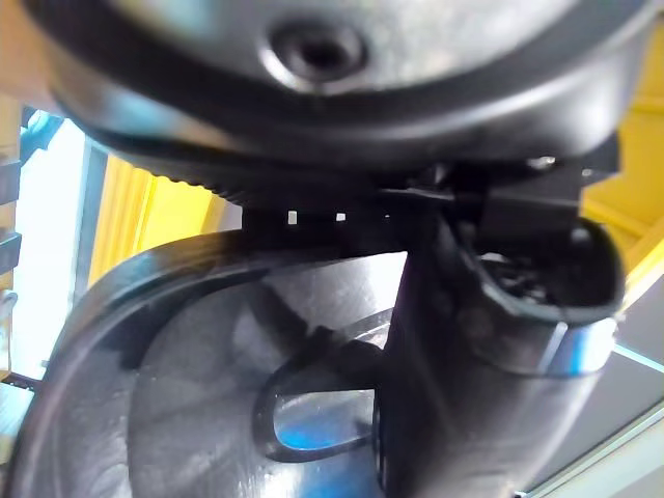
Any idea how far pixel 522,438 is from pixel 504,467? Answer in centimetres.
1.2 cm.

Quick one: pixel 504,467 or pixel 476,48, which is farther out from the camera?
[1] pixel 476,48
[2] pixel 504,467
2

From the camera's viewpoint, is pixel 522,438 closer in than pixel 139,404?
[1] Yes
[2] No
1

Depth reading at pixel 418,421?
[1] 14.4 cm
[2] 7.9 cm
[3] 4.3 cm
2

